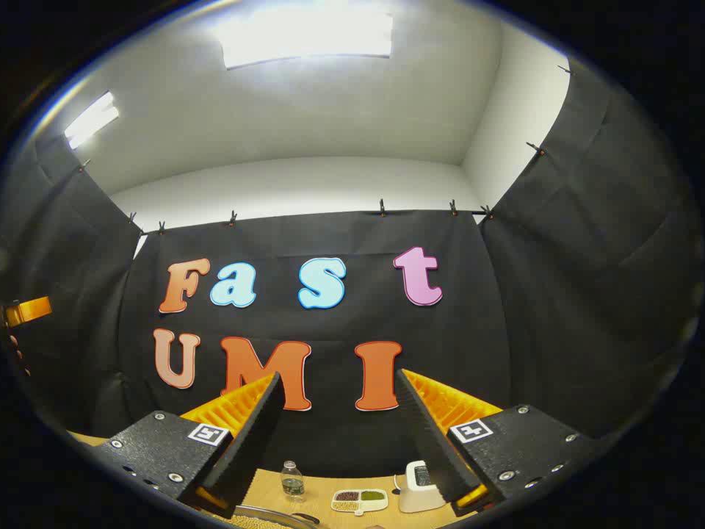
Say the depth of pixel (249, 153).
~2.41 m

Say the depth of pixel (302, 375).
~0.69 m

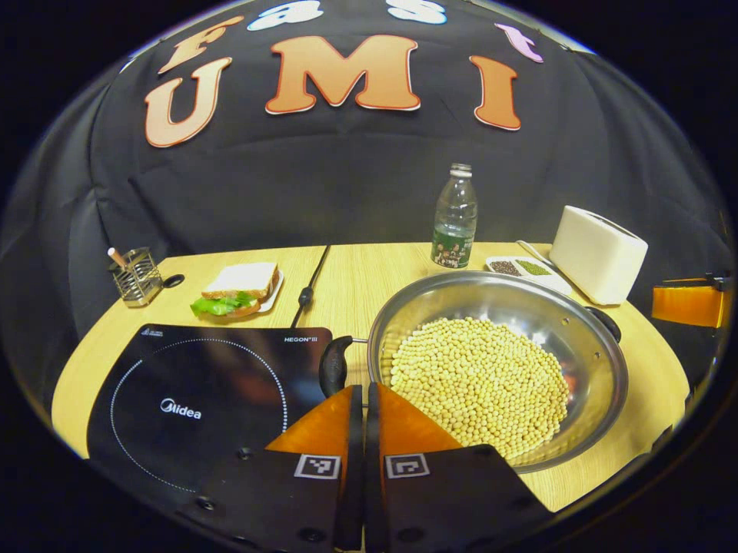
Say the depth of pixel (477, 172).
~0.52 m

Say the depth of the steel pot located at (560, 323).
~0.23 m

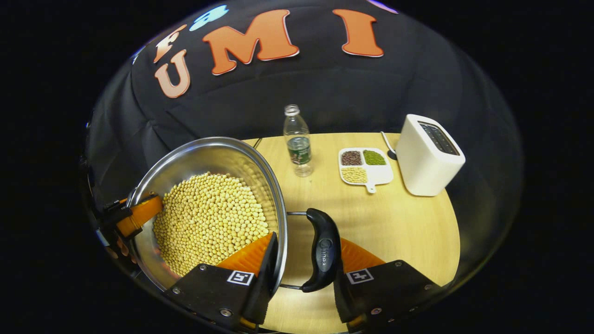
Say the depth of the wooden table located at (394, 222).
~0.27 m

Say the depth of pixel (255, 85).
~0.47 m

